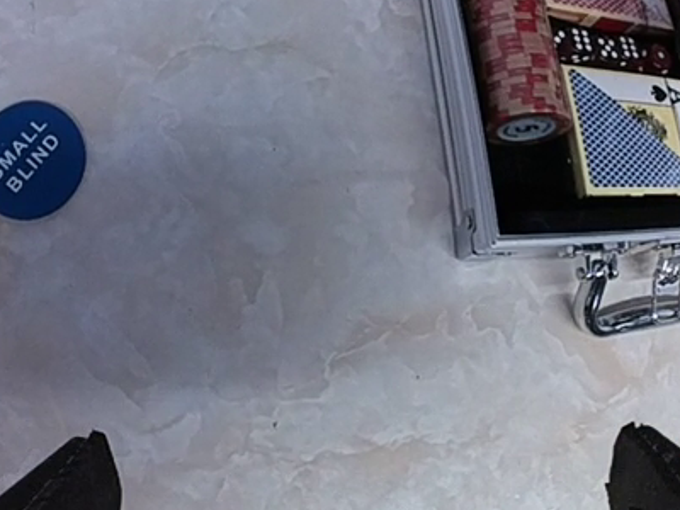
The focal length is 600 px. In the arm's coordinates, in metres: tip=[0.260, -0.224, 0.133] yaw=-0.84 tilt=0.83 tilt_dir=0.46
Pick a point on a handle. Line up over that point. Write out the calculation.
Handle: pixel (667, 306)
Where the gripper would land: (266, 424)
Offset right in the image: about 0.186 m
Offset up in the image: about 0.039 m
Image right, in the arm's axes = (cos(yaw), sin(yaw)) = (cos(-0.84), sin(-0.84)) = (0.667, -0.745)
Image up, in the arm's axes = (-sin(yaw), cos(yaw)) = (0.745, 0.667)
Move = offset right * image right + offset up * image up = 0.186 * (0.667, -0.745) + 0.039 * (0.745, 0.667) = (0.153, -0.113) m
New position = tip + move = (0.260, -0.224) + (0.153, -0.113) = (0.413, -0.337) m
Distance to move = sqrt(0.153^2 + (-0.113)^2) = 0.190 m
Lined up before moving (within 0.02 m)? 0.190 >= 0.02, so no
